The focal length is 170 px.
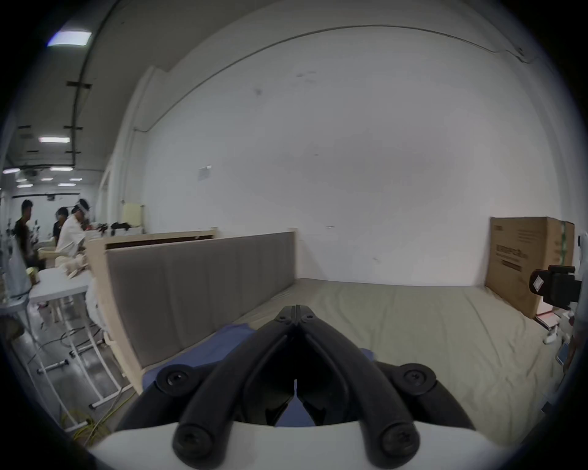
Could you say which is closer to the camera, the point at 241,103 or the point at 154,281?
the point at 154,281

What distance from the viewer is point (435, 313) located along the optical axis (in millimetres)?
582

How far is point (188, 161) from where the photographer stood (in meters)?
1.94

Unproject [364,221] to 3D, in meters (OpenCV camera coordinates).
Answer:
(0.478, -0.098, 1.124)

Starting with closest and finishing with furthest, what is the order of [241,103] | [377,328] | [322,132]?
[377,328]
[322,132]
[241,103]

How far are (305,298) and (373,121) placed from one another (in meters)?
1.30

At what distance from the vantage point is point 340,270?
1.21m

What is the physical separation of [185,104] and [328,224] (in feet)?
10.70

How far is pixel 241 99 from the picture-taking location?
1528mm

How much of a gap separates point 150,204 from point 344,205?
347.3 centimetres

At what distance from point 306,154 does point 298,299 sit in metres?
1.04

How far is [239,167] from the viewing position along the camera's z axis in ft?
5.08

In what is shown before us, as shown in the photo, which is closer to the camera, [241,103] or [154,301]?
[154,301]

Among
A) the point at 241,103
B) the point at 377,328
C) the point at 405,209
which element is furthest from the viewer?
the point at 241,103

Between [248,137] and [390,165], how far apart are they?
4.228ft

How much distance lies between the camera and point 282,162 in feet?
4.44

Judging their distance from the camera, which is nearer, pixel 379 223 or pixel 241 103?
pixel 379 223

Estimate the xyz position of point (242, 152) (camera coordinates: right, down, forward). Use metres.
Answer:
(-0.508, -0.817, 1.529)

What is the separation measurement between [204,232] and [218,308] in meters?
1.16

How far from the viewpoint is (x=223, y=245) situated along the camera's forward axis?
63.9 centimetres

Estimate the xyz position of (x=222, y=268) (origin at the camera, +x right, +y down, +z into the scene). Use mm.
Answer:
(-275, 126, 625)

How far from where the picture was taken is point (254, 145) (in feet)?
4.80

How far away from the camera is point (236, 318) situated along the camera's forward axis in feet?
2.21
